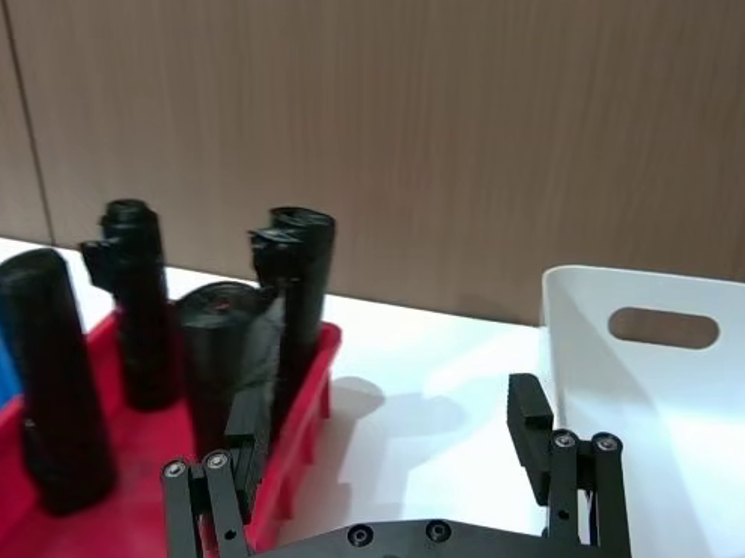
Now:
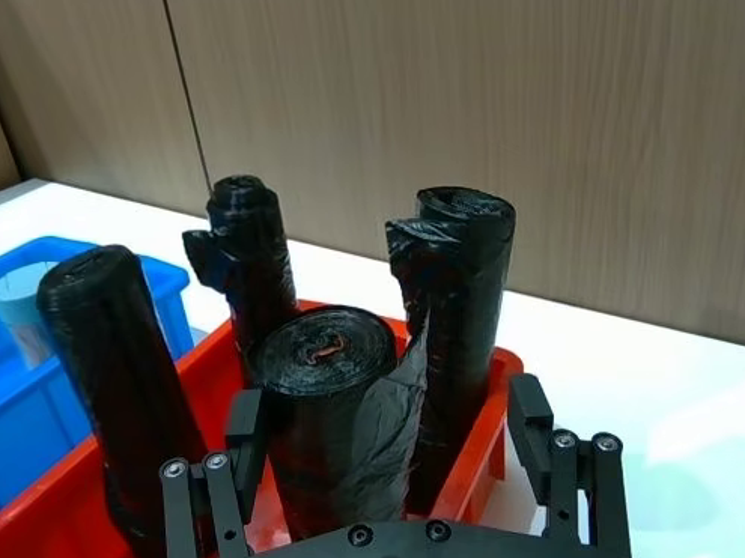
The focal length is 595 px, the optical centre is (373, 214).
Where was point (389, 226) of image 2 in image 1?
[251, 233]
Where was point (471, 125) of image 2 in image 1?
[296, 163]
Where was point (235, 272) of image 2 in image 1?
[122, 274]
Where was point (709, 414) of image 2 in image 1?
[464, 364]
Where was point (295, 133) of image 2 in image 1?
[141, 166]
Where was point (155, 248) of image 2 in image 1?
out of view
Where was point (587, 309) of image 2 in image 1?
[384, 303]
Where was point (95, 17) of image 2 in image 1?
out of view
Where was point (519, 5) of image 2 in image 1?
[332, 77]
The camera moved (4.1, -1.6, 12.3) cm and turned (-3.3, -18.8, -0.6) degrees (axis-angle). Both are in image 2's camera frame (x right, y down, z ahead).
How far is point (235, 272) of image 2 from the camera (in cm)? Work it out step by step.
In image 1: (122, 274)
Lens distortion: small
Corrected for the turn = (122, 274) rotated by (3.3, 18.8, 0.6) degrees = (331, 235)
Disparity in x = 331 - 235 = 96 px
Pixels from centre = 331 - 373 = -42 px
Depth = (focal length · move right - pixels from centre · move ahead) / disparity = (595 · 4.1 - (-42) · 12.3) / 96 = (2439.5 - (-516.6)) / 96 = 2956.1 / 96 = 30.8 cm
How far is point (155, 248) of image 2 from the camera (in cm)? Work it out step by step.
In image 1: out of view, so can't triangulate
Depth ≈ 63.1 cm
